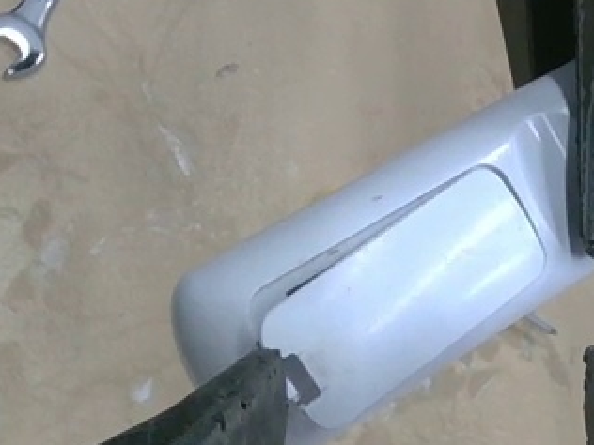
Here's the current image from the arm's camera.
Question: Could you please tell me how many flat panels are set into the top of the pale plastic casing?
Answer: Just one panel.

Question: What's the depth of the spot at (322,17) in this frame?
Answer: Around 42.3 centimeters.

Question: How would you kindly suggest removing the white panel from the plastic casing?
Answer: Gently lift it by its edge, without forcing it.

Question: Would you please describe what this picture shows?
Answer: A white plastic casing with a slightly raised panel lies on a worn tan surface between dark gripper fingers, with part of a shiny metal wrench in the top-left corner.

